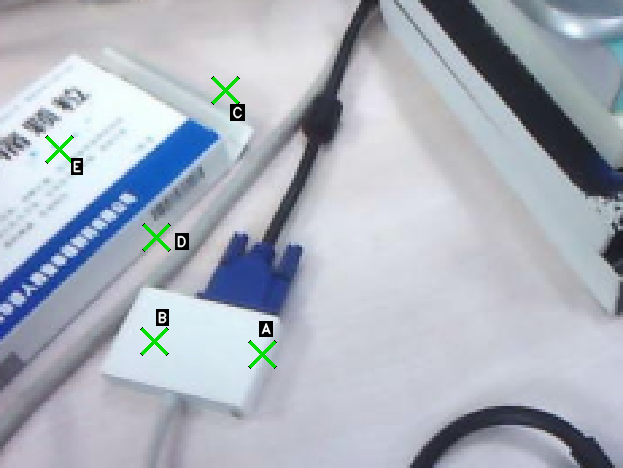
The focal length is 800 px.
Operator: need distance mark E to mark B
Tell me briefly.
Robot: Close to 10.8 cm.
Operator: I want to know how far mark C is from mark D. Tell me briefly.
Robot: roughly 9.6 cm
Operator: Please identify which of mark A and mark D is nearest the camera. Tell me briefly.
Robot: Mark A, I think.
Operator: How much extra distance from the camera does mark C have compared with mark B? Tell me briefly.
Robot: Around 9.4 cm, I think.
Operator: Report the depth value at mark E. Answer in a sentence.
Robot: That's 38.2 cm.
